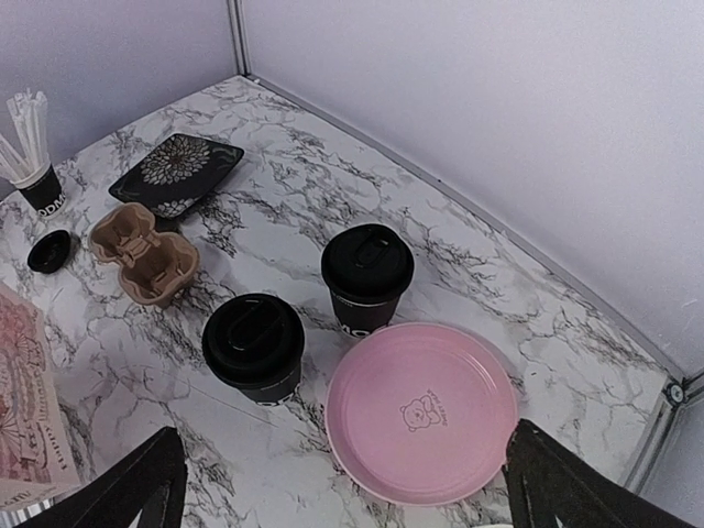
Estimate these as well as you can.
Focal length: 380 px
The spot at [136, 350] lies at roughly 41.6 cm from the camera.
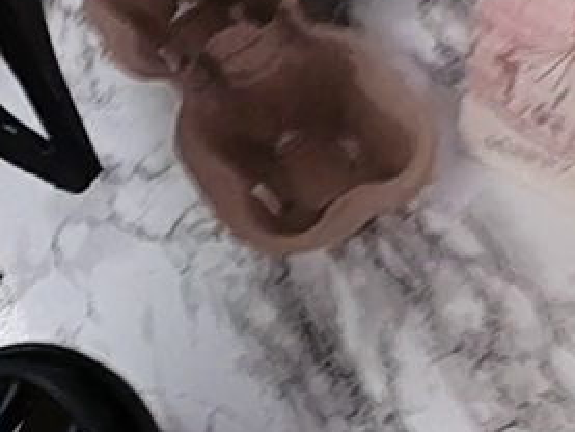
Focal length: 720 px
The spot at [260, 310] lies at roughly 32.6 cm from the camera.
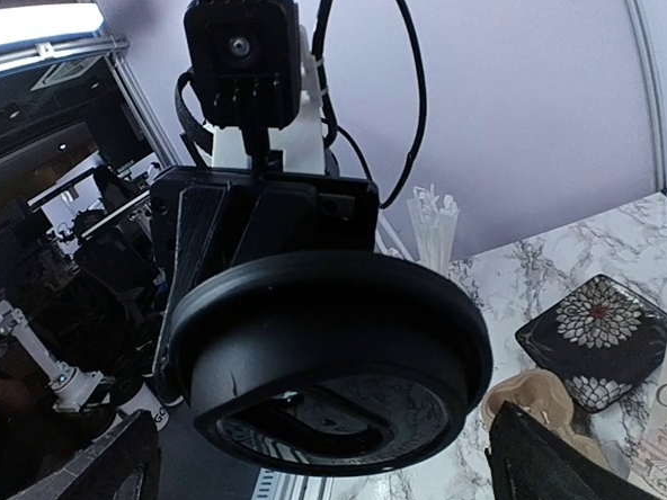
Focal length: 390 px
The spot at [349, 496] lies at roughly 43.5 cm from the camera.
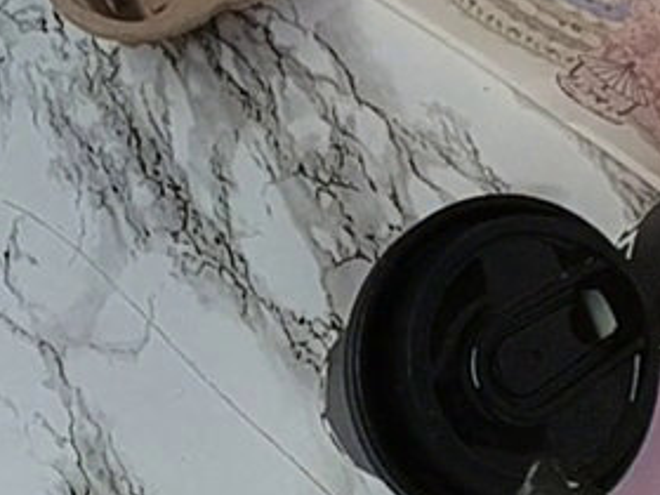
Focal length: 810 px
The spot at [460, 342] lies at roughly 19.5 cm from the camera.
